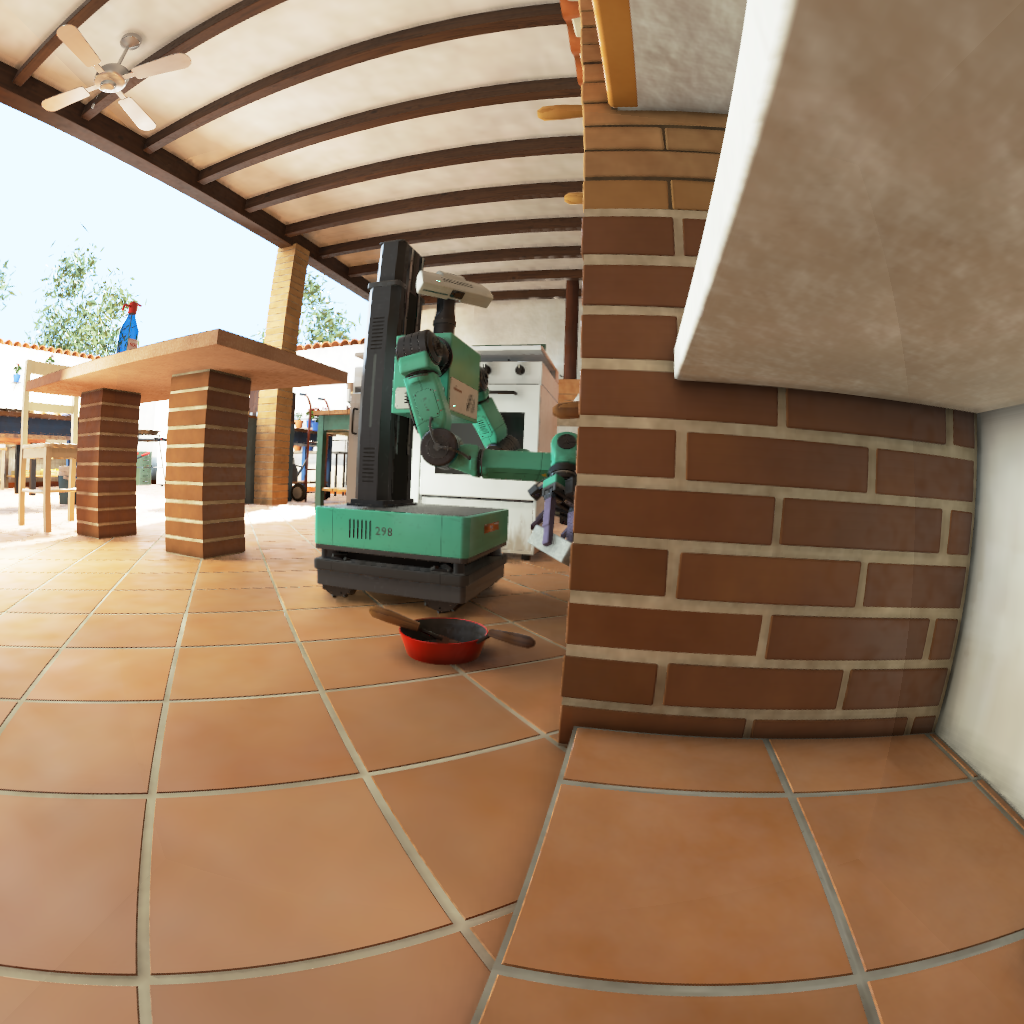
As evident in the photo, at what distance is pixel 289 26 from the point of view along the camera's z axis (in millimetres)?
1646

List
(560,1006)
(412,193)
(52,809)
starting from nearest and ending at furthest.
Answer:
(560,1006)
(52,809)
(412,193)

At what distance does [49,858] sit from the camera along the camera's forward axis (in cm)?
24.1

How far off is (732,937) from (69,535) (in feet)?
9.242

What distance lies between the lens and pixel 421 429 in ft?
3.758

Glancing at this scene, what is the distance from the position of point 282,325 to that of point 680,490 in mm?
4741

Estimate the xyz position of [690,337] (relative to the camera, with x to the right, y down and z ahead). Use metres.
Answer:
(0.145, -0.142, 0.383)

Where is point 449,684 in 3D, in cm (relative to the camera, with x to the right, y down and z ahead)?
(-10.1, 28.0, 79.7)

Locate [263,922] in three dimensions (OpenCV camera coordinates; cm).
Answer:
(-18.8, 31.1, 26.8)

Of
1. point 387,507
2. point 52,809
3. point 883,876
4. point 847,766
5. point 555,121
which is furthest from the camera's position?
point 555,121

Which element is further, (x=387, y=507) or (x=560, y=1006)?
(x=387, y=507)

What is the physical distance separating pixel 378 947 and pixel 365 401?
126.7 centimetres

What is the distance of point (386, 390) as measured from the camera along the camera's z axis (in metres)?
1.327

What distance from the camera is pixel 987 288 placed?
0.570 feet

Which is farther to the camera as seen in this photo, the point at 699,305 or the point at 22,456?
the point at 22,456

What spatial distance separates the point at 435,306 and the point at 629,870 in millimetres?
7154

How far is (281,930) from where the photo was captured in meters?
0.265

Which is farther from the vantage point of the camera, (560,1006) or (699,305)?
(699,305)

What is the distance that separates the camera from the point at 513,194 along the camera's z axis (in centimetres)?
355.0

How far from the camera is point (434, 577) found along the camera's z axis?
3.938 ft

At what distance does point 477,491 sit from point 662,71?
5.661 ft

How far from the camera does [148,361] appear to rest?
4.589ft

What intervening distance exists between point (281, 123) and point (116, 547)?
290.4cm
